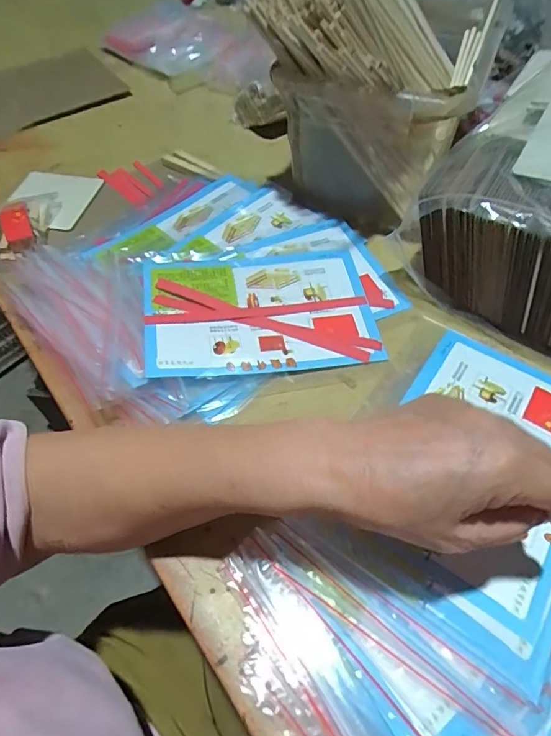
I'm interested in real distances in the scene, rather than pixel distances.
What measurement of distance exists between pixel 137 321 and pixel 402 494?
296mm

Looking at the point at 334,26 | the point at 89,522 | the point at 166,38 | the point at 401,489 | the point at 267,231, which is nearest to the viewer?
the point at 401,489

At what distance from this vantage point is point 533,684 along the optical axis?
0.272 meters

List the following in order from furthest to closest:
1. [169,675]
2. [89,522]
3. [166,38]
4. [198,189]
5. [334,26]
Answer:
[166,38]
[198,189]
[169,675]
[334,26]
[89,522]

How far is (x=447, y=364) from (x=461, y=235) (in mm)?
111

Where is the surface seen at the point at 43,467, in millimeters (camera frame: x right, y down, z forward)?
(-150, 64, 291)

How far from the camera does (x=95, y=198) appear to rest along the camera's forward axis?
1.864 ft

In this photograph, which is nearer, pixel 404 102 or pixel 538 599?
pixel 538 599

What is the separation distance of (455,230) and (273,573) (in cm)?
30.5

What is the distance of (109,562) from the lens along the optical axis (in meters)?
1.080

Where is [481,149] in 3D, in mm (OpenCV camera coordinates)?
(187, -199, 418)

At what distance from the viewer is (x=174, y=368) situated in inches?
15.43

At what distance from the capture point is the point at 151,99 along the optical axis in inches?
32.28

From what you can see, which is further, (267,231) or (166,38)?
(166,38)

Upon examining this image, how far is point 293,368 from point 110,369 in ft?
0.526

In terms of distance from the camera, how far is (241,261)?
0.484 metres

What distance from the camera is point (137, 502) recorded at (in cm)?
26.8

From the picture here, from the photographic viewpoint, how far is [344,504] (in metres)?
0.229

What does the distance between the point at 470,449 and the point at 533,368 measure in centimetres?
23.6

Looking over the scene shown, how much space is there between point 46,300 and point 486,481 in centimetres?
40.4

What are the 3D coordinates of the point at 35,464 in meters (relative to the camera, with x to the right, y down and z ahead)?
(-0.156, 0.063, 0.293)

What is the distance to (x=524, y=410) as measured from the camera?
38.2cm
